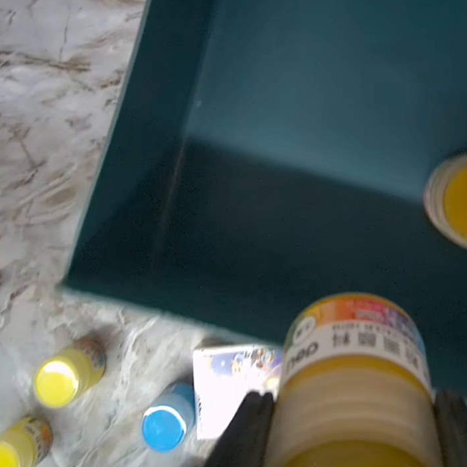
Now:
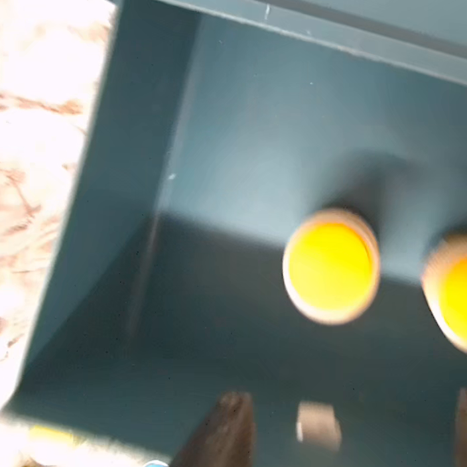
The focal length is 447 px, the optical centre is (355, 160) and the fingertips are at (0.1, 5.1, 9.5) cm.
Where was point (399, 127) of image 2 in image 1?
[409, 60]
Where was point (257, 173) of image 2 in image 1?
[280, 102]
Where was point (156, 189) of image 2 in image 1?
[185, 114]
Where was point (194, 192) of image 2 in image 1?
[220, 117]
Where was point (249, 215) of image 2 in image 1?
[270, 139]
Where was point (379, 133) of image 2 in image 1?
[391, 66]
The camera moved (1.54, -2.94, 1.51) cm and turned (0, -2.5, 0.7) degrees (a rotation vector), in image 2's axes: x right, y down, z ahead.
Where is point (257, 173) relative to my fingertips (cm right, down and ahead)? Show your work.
In image 1: (280, 102)
Lens distortion: small, but non-square pixels can throw off triangulation
Depth by eye ≈ 18.7 cm
Right of the camera = (x - centre x) * depth / focal length = (257 - 355) * 18.7 / 447 = -4.1 cm
Down from the camera = (y - centre y) * depth / focal length = (173 - 160) * 18.7 / 447 = 0.5 cm
From the fingertips = (right, down, depth) - fingertips = (-4.1, 0.5, 18.7) - (0.1, 5.1, 9.5) = (-4.2, -4.6, 9.2) cm
Is that point where the fingertips would close? no
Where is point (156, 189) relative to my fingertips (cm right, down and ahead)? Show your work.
In image 1: (185, 114)
Lens distortion: small, but non-square pixels can throw off triangulation
Depth by eye ≈ 18.5 cm
Right of the camera = (x - centre x) * depth / focal length = (156 - 355) * 18.5 / 447 = -8.2 cm
Down from the camera = (y - centre y) * depth / focal length = (189 - 160) * 18.5 / 447 = 1.2 cm
From the fingertips = (right, down, depth) - fingertips = (-8.2, 1.2, 18.5) - (0.1, 5.1, 9.5) = (-8.3, -3.9, 9.0) cm
Is that point where the fingertips would close? no
